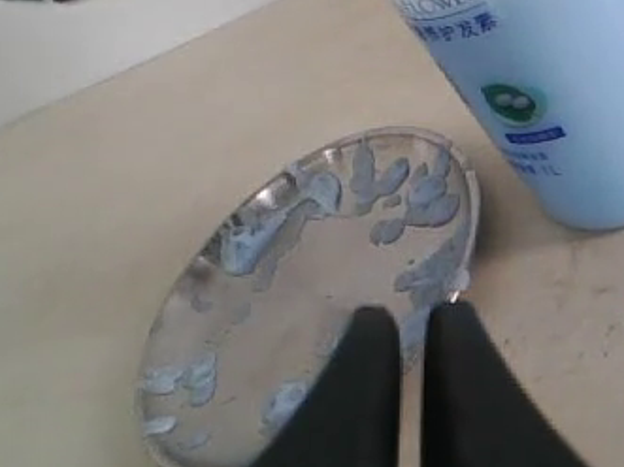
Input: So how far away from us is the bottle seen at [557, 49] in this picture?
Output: 0.314m
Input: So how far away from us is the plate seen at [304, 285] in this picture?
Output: 0.481m
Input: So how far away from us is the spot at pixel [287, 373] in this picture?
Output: 0.443m
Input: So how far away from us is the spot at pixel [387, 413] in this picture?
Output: 0.091m
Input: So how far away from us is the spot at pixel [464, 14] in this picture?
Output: 0.312m
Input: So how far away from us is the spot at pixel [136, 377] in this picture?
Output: 0.524m
